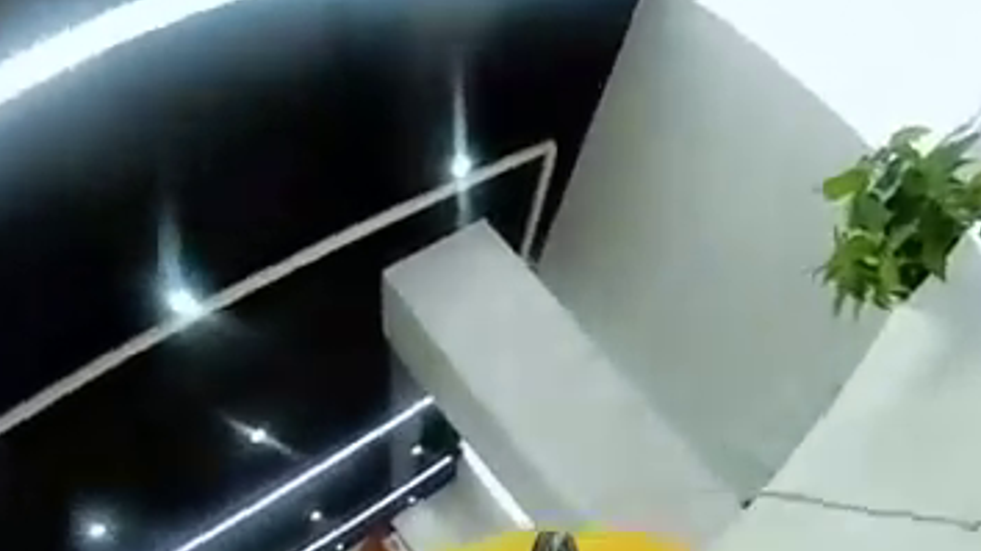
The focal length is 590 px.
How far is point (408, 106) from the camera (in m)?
2.57
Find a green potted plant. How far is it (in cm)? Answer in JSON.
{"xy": [910, 195], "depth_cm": 76.6}
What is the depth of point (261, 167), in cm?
228.7
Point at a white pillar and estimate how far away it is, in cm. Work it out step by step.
Pixel: (478, 330)
Opposite edges: (488, 460), (603, 356)
Size in the image = sqrt((603 - 488)^2 + (460 - 356)^2) = 155 px
True size: about 81.6 cm
Distance from the camera = focal length * true size / size in the image = 590 * 81.6 / 155 = 310.6 cm
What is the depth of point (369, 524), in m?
5.20
